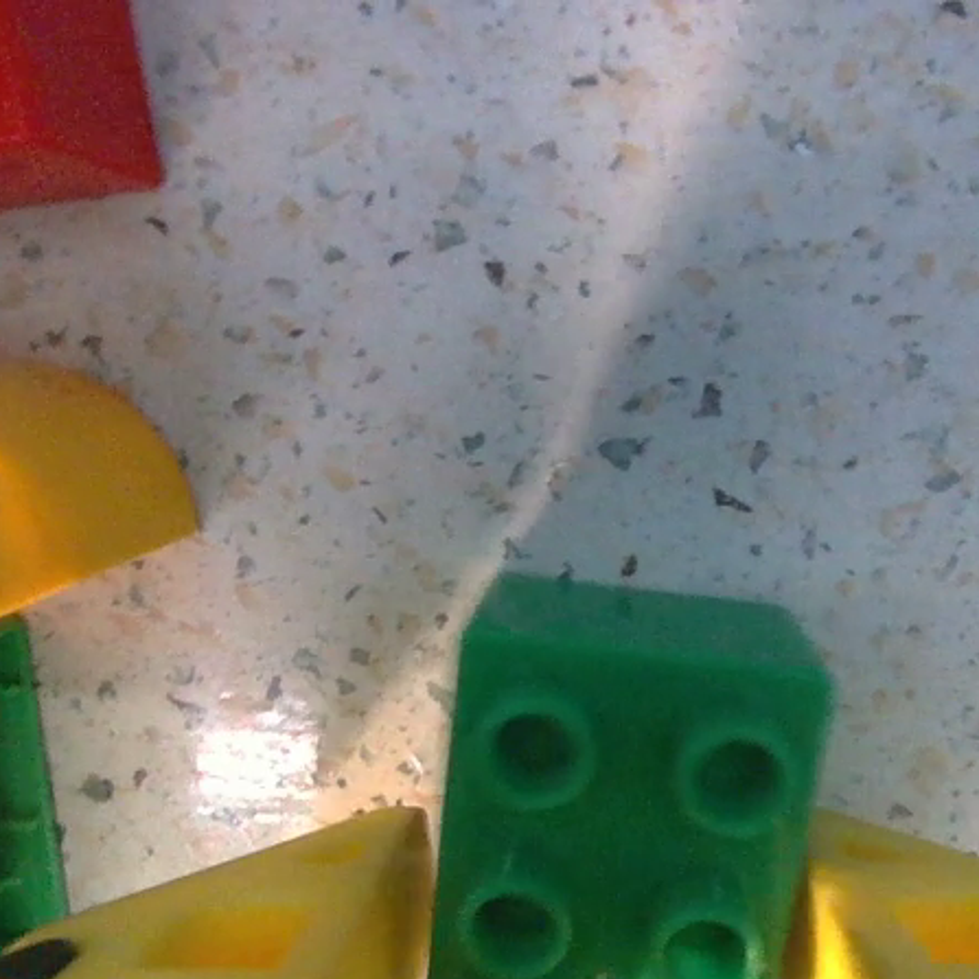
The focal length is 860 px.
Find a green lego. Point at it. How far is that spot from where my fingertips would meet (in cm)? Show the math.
Where the fingertips would meet: pixel (596, 852), depth: about 9.3 cm
Green lego: pixel (636, 750), depth: about 7.1 cm
Forward = object depth - fingertip depth = 7.1 - 9.3 = -2.2 cm
Right of the fingertips: about 0.3 cm
Down from the fingertips: about -1.7 cm
Straight-line distance = sqrt(forward^2 + right^2 + down^2) = sqrt((-2.2)^2 + 0.3^2 + (-1.7)^2) = 2.8 cm
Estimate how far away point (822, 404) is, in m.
0.08
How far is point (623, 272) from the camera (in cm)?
8.2
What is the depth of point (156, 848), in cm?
9.8
